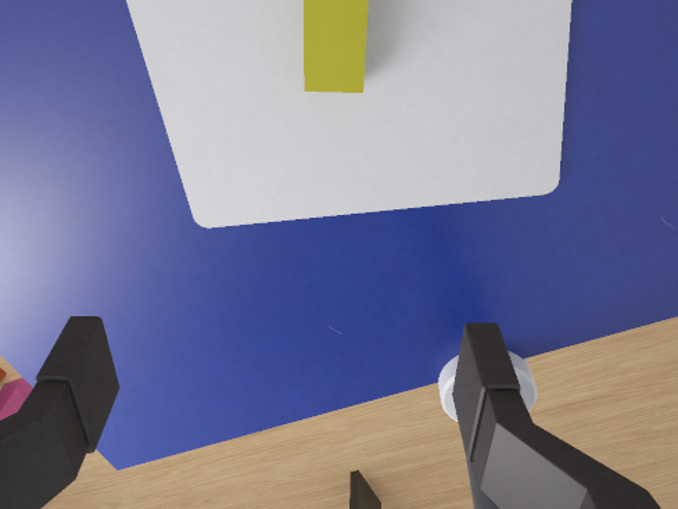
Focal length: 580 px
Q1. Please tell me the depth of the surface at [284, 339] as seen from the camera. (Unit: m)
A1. 0.57 m

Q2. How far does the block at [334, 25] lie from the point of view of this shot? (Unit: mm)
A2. 376 mm

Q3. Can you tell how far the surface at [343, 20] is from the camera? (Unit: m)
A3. 0.37 m

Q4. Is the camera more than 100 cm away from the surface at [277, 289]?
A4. No

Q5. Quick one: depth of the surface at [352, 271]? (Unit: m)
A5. 0.52 m

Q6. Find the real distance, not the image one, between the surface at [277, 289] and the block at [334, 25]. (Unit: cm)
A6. 25 cm

